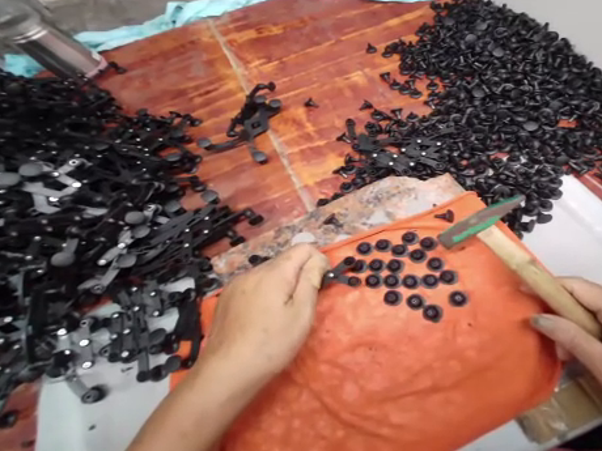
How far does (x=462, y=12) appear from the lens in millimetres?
467

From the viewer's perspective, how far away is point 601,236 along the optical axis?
34.3 cm

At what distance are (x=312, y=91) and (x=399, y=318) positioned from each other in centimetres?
36.9

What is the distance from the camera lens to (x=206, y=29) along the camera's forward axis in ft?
2.053

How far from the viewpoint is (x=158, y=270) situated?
1.469 feet

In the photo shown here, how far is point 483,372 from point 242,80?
20.46 inches

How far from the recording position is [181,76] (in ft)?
1.969

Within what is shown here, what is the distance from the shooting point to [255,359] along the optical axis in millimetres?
313

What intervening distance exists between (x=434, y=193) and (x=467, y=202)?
0.111 feet

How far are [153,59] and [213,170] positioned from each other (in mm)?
308

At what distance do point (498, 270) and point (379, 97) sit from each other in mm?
301

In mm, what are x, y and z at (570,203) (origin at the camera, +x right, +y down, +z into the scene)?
(259, -22, 361)

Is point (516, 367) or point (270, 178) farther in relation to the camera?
point (270, 178)

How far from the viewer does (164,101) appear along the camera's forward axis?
0.592 m

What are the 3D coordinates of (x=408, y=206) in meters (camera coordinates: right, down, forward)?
(0.104, -0.024, 0.395)

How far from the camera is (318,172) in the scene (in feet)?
1.535

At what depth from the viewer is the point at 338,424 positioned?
361 mm

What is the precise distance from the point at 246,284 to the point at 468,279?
179mm

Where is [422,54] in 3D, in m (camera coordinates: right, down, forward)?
(0.153, -0.294, 0.471)
